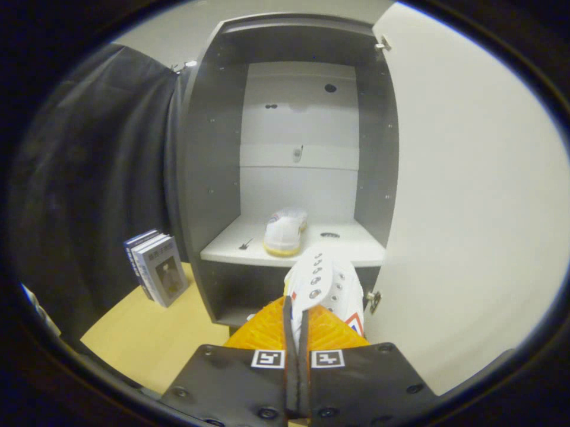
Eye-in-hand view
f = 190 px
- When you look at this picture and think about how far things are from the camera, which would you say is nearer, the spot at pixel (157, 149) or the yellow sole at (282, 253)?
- the yellow sole at (282, 253)
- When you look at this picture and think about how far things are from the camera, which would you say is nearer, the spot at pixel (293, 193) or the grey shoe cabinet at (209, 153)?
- the grey shoe cabinet at (209, 153)
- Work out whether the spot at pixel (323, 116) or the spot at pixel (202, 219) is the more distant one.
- the spot at pixel (323, 116)
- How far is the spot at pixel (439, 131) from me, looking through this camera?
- 6.5 inches
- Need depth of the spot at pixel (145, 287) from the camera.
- 16.6 inches
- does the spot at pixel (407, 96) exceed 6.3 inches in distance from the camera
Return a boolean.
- true
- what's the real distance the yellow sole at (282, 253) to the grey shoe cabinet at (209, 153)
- 10.3 inches
